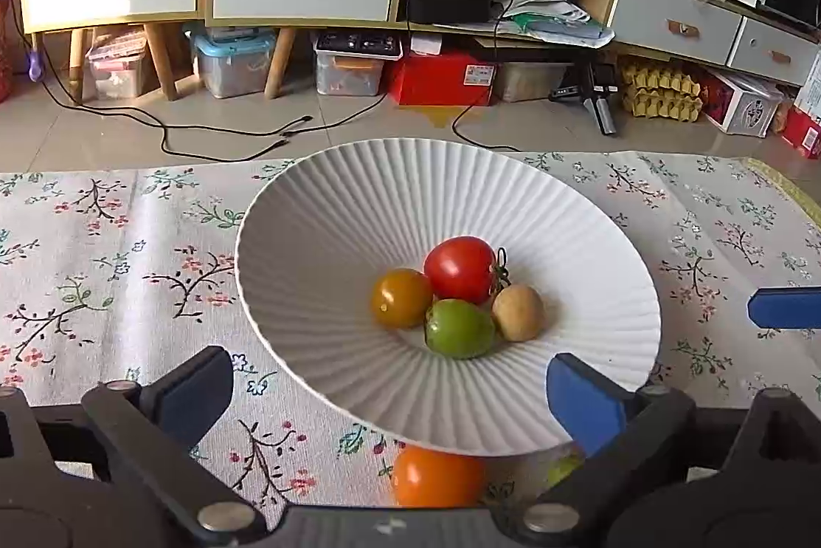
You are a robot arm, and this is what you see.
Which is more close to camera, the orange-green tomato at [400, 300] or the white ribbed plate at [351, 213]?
the orange-green tomato
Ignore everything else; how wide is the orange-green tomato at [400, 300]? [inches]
approximately 1.1in
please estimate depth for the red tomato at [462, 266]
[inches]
approximately 10.4in
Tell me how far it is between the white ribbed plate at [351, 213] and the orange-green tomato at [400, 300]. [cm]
approximately 6.8cm
